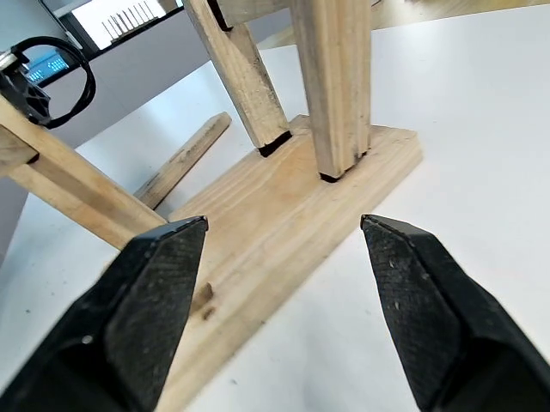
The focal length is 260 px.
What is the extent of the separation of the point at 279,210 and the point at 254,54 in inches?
5.15

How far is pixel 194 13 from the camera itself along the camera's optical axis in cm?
18.3

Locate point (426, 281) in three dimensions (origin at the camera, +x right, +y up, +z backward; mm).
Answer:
(34, -15, -60)

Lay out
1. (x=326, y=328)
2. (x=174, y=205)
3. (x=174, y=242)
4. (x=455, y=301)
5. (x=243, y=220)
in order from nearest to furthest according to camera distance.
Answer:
(x=455, y=301), (x=174, y=242), (x=326, y=328), (x=243, y=220), (x=174, y=205)

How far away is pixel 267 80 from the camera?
227mm

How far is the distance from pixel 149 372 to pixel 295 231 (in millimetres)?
118

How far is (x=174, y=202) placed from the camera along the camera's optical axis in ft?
1.007

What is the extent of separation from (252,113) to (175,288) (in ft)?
0.622

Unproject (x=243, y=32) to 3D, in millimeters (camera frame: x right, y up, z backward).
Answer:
(-28, 141, -201)

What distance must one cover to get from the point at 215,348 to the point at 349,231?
0.106 m

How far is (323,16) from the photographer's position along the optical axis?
12.0 cm

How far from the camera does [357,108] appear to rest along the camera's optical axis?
0.510ft

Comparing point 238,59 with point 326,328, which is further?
point 238,59

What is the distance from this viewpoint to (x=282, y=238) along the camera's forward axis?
0.170 m

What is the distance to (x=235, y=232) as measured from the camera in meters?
0.192

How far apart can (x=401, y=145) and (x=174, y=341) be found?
0.577 feet

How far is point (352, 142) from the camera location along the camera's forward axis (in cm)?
16.8

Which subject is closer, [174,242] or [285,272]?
[174,242]

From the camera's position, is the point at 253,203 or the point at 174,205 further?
the point at 174,205

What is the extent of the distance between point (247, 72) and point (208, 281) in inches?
6.59

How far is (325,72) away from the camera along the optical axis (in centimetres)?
13.7

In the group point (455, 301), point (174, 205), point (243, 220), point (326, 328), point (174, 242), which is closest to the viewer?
point (455, 301)

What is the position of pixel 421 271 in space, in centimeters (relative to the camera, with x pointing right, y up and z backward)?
(3.4, -1.3, -6.2)
